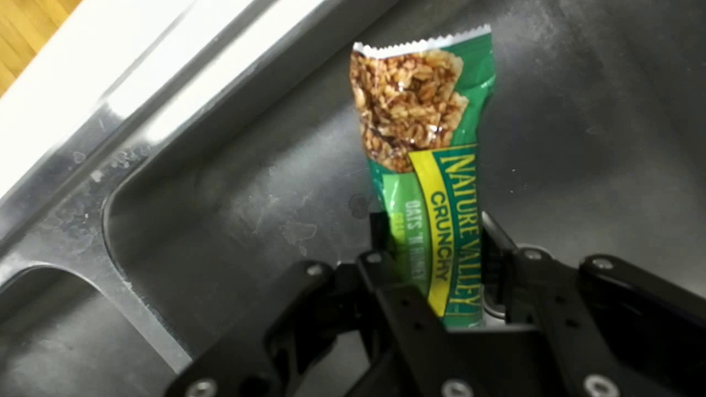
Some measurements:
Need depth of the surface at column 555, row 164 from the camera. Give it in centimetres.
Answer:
Approximately 31.7 centimetres.
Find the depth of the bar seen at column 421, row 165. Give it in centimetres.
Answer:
It's roughly 14.0 centimetres from the lens.
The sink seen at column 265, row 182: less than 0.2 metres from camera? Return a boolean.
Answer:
false
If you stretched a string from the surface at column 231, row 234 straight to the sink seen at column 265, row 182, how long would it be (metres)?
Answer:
0.060 metres or so.
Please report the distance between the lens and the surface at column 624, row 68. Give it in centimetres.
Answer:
The camera is 27.6 centimetres from the surface at column 624, row 68.
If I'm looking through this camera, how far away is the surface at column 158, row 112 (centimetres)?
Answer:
The camera is 22.8 centimetres from the surface at column 158, row 112.
